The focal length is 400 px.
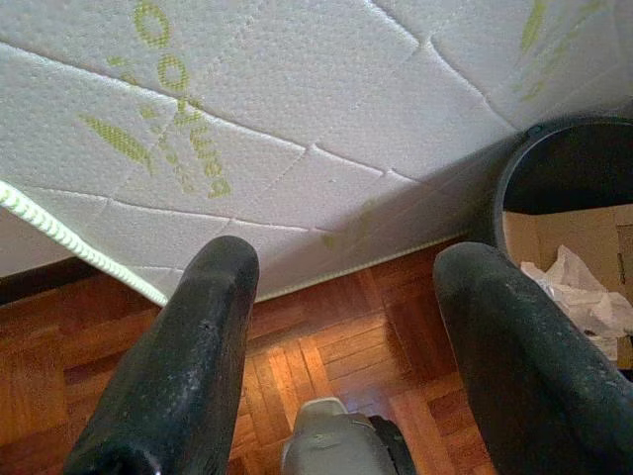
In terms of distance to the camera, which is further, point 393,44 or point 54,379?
point 54,379

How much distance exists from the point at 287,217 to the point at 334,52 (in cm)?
19.4

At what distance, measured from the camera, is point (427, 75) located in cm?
28.0

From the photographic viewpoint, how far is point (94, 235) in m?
0.319

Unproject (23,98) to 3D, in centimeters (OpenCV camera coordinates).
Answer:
(-14.4, -6.8, 19.5)

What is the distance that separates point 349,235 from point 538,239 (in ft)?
0.855

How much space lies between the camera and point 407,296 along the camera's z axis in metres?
0.658

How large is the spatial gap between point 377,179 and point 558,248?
29.9 cm

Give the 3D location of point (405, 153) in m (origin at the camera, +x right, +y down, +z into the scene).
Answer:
(0.079, -0.077, 0.369)

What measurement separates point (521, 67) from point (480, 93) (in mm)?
34

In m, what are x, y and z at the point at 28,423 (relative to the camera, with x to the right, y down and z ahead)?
(-0.427, 0.272, 0.590)

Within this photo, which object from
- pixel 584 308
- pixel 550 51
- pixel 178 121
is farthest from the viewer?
pixel 584 308

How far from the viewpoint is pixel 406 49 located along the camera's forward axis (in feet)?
0.822

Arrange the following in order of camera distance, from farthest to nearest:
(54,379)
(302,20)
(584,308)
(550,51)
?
(54,379) > (584,308) > (550,51) > (302,20)

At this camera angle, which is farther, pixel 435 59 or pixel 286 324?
pixel 286 324

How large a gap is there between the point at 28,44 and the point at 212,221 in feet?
0.659

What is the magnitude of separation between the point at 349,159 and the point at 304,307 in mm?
361

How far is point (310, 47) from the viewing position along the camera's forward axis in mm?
225

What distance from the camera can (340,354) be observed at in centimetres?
62.7

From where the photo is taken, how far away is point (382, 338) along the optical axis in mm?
634

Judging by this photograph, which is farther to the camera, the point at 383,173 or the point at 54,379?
the point at 54,379

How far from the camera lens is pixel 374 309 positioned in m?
0.651

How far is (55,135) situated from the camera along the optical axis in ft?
0.722
